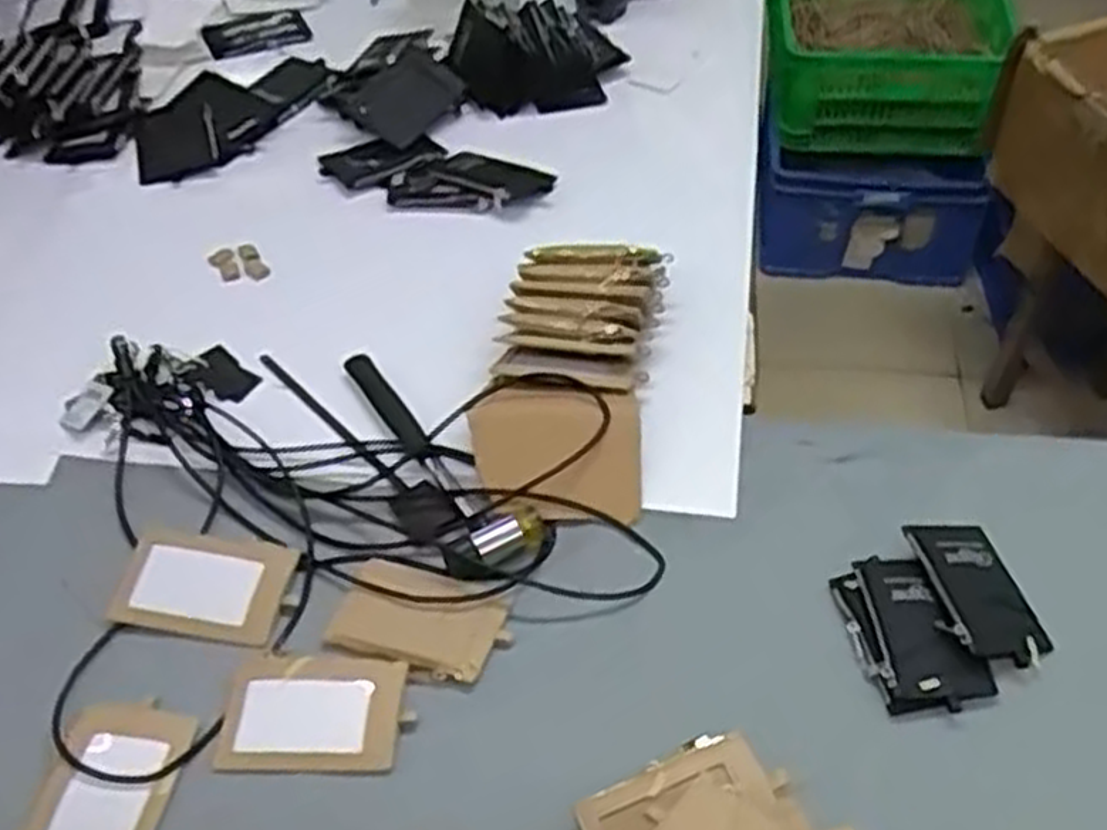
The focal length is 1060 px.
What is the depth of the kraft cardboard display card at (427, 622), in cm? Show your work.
Edge pixels: (341, 599), (496, 645)
Physical size ≈ 10.9 cm
Size in the image = √((496 - 341)² + (645 - 599)²) = 162 px
Distance from the camera = focal length × physical size / size in the image = 1060 × 10.9 / 162 = 71.3 cm
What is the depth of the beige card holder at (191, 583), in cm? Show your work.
Edge pixels: (125, 573), (283, 599)
Physical size ≈ 11.0 cm
Size in the image = √((283 - 125)² + (599 - 573)²) = 160 px
Distance from the camera = focal length × physical size / size in the image = 1060 × 11.0 / 160 = 72.9 cm
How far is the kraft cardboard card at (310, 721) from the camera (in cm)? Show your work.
Edge pixels: (226, 712), (401, 714)
Physical size ≈ 11.1 cm
Size in the image = √((401 - 226)² + (714 - 712)²) = 175 px
Distance from the camera = focal length × physical size / size in the image = 1060 × 11.1 / 175 = 67.2 cm
